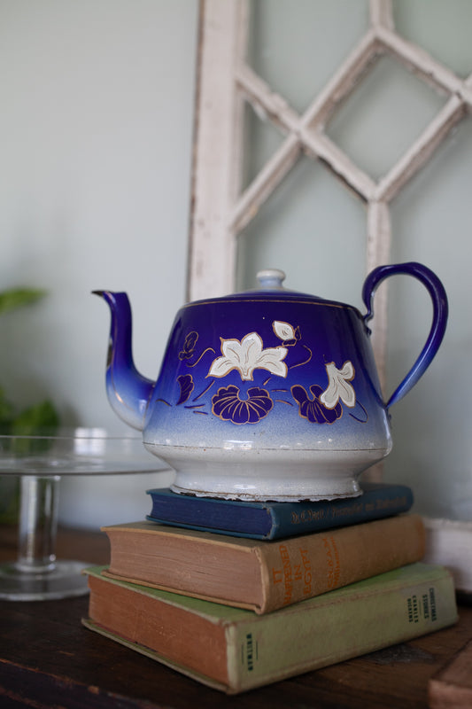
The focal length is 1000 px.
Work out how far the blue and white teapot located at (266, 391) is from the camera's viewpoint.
~654 mm
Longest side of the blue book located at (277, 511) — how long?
~177 mm
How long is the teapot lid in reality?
~100 mm
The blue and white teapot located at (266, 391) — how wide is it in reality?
~213 mm
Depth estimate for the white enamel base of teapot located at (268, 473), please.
~655 mm
